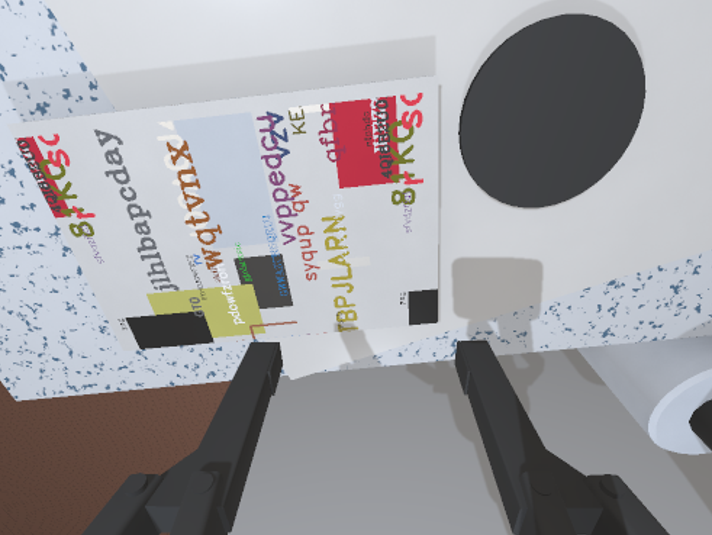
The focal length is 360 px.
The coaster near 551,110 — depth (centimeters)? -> 17.4 centimeters
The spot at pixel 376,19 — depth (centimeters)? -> 15.9 centimeters
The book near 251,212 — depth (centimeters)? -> 18.9 centimeters
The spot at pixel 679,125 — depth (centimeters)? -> 18.1 centimeters
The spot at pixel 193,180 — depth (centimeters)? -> 18.1 centimeters
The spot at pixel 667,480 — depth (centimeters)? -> 50.3 centimeters
